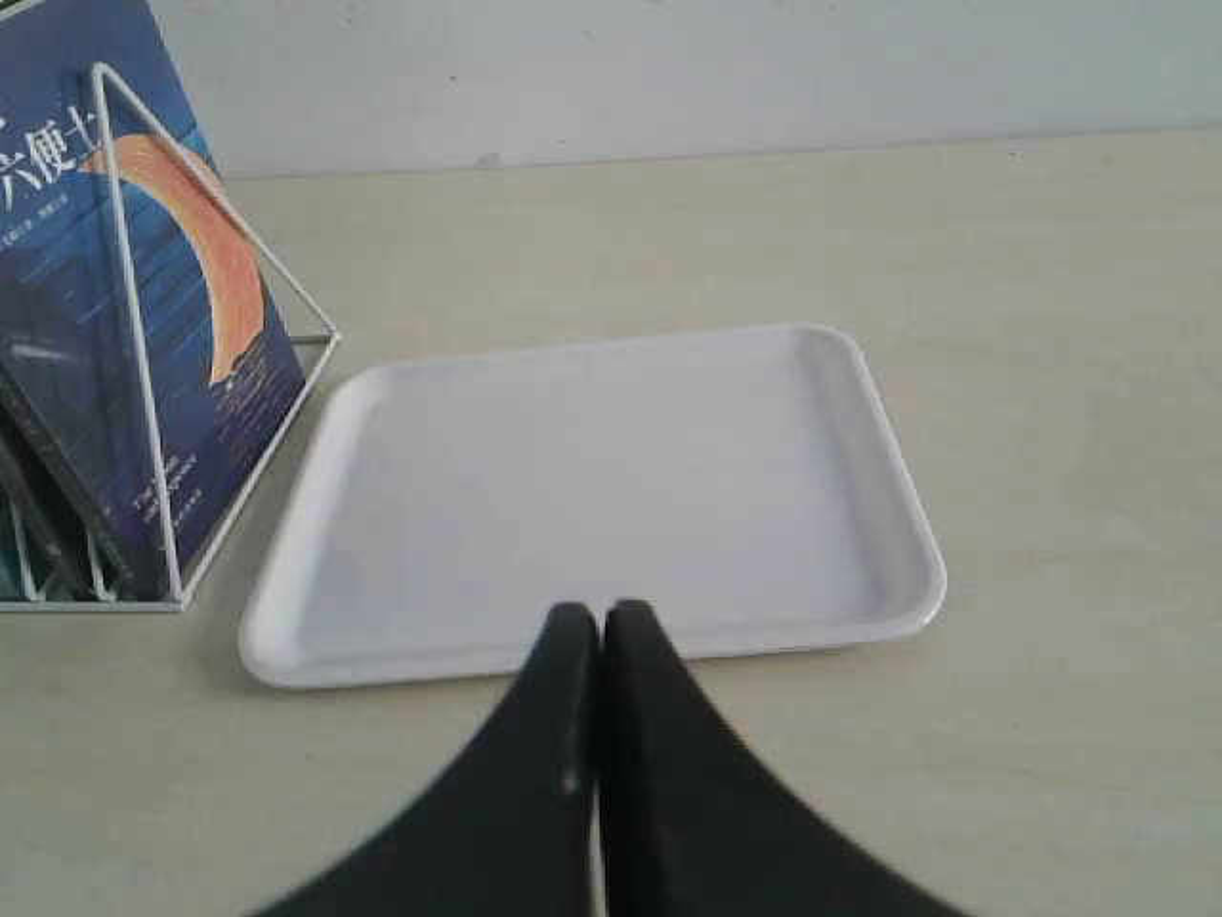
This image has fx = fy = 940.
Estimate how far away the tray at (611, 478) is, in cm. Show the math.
True size: about 26.4 cm
Edge pixels: (278, 528), (912, 478)
Size in the image = sqrt((912 - 278)^2 + (528 - 478)^2) = 636 px
Depth = focal length * true size / size in the image = 940 * 26.4 / 636 = 39.0 cm
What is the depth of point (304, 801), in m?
0.31
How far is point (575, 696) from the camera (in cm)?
9.2
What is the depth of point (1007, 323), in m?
0.47
